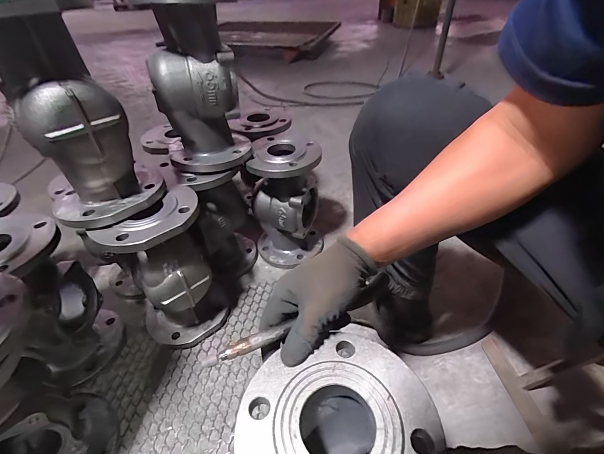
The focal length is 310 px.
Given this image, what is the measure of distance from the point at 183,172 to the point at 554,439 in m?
0.808

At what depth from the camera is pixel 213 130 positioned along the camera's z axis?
2.111 feet

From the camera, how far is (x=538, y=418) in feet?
1.763

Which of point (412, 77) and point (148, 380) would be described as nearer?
point (412, 77)

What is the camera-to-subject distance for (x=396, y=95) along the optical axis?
0.393 meters

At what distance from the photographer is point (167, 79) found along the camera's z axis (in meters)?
0.539

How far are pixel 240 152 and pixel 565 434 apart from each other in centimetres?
76.7

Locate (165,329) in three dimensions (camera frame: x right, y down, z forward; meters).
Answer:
(-0.294, 0.221, 0.673)

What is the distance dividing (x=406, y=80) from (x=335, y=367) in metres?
0.346

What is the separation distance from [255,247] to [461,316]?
539mm

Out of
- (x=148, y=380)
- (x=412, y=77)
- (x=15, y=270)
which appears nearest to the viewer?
(x=412, y=77)

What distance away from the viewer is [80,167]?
449 millimetres

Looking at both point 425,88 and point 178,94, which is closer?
point 425,88

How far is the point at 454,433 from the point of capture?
1.750 ft

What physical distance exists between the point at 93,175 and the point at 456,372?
727 millimetres

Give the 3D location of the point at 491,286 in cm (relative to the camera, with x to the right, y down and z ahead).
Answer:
(44.8, 13.9, 73.8)

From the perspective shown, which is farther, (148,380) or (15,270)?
(148,380)

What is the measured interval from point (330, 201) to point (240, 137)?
0.430 meters

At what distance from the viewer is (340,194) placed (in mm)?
1092

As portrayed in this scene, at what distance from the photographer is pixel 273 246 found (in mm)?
875

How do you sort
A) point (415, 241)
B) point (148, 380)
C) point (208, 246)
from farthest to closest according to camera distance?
point (208, 246) → point (148, 380) → point (415, 241)

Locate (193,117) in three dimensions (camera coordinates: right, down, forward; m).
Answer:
(-0.209, -0.210, 0.599)

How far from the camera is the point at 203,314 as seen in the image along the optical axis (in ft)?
2.314
